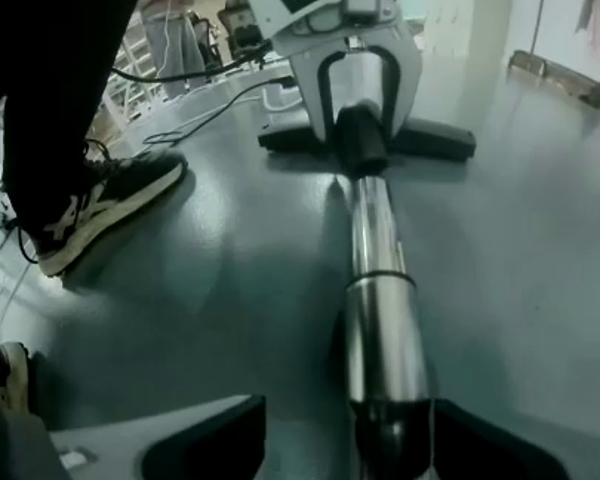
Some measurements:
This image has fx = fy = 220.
Prompt: What distance is there between the spot at pixel (377, 317) and the wand at (375, 300) (cm)? Round it. Digits only.
Response: 1

Prompt: Which of the spot at pixel (175, 385) and the spot at pixel (517, 380) is the camera farther from?
Response: spot at pixel (175, 385)

Prompt: Give me the range from the camera to the wand at (375, 300). Measure in cm. Round it. Digits only.
Response: 10

